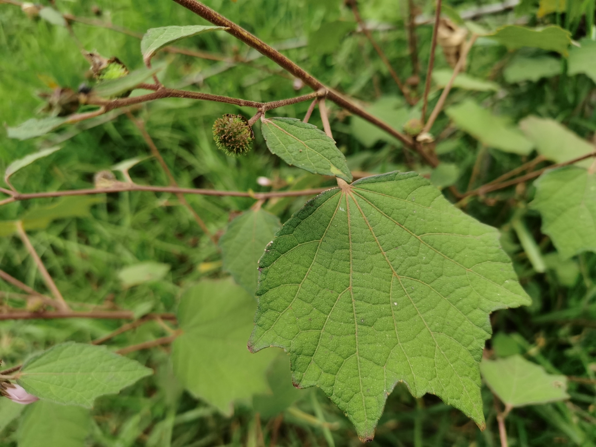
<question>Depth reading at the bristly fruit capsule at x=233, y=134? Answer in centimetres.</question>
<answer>9.0cm</answer>
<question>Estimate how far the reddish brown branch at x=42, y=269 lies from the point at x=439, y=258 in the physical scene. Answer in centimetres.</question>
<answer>11.8cm</answer>
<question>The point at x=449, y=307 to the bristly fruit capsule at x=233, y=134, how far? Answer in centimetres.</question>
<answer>5.6cm</answer>
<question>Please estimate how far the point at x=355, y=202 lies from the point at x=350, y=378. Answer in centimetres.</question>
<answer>3.6cm</answer>
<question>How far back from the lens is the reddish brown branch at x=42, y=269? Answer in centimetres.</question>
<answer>13.9cm</answer>
